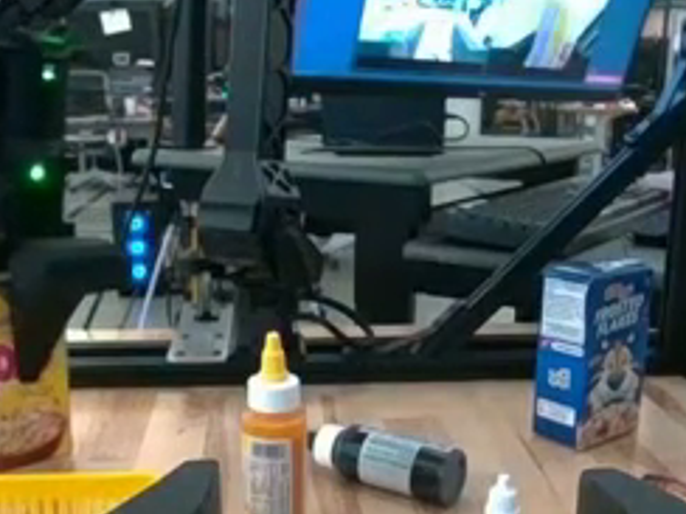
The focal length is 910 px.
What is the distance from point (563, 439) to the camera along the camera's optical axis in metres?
0.59

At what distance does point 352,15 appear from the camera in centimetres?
76.5

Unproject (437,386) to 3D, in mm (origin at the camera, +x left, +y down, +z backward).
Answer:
(-70, 98, -684)

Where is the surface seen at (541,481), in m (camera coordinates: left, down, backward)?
(-0.117, 0.134, -0.533)

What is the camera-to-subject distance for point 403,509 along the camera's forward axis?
494 millimetres

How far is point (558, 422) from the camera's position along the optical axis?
595mm

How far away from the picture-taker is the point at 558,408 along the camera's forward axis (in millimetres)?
595

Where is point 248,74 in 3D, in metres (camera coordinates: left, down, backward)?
(0.068, -0.128, -0.661)

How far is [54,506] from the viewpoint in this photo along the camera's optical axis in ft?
1.37

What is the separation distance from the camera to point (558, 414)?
0.59m

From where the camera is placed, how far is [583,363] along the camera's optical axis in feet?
1.91

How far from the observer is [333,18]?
0.76 meters
